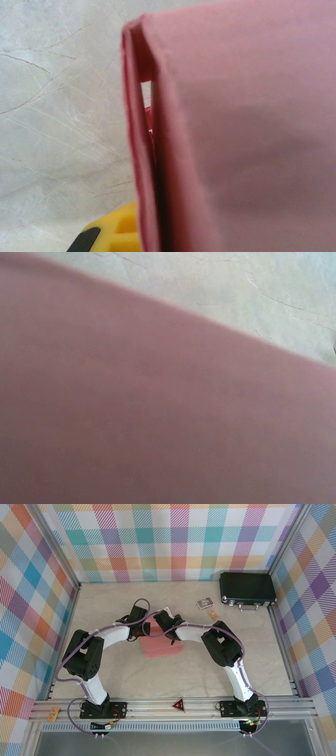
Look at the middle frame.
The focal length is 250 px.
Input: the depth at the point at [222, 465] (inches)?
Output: 4.9in
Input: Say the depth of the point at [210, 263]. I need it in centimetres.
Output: 17.9cm
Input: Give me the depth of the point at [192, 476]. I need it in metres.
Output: 0.114m
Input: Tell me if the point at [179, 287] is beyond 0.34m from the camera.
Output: no
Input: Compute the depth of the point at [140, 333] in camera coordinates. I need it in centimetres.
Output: 13.4cm
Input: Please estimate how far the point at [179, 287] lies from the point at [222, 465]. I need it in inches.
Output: 4.3in
